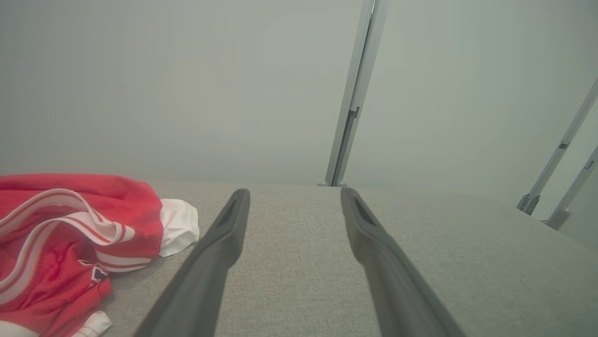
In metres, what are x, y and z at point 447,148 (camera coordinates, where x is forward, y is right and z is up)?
(0.816, 0.533, 0.112)

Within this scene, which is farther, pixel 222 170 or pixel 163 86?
pixel 222 170

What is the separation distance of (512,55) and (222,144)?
0.95 metres

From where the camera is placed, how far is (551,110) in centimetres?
81.3

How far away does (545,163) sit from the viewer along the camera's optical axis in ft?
3.02

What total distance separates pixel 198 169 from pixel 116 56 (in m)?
0.32

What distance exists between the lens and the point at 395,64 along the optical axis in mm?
664

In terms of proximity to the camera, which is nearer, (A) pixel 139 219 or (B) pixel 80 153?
(A) pixel 139 219

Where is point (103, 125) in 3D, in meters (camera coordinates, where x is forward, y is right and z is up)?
(0.556, -0.491, 0.136)

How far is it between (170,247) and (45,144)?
601 millimetres

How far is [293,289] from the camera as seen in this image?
23.3 cm

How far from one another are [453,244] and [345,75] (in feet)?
1.66

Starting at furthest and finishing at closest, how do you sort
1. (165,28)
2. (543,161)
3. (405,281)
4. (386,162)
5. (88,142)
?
(543,161)
(386,162)
(88,142)
(165,28)
(405,281)

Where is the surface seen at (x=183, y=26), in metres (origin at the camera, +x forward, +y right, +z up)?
(0.507, -0.264, 0.349)

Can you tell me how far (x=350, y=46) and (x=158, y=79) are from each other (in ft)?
1.63

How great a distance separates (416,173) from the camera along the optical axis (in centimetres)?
84.4

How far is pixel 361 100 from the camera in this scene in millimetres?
695

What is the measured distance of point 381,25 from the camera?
0.61 meters

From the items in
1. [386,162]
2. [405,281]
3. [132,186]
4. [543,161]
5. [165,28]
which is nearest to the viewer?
[405,281]

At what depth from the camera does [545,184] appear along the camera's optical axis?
95.4 cm

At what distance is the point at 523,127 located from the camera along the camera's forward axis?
0.82 meters

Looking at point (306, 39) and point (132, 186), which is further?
point (306, 39)

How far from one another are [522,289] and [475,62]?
70.5 centimetres
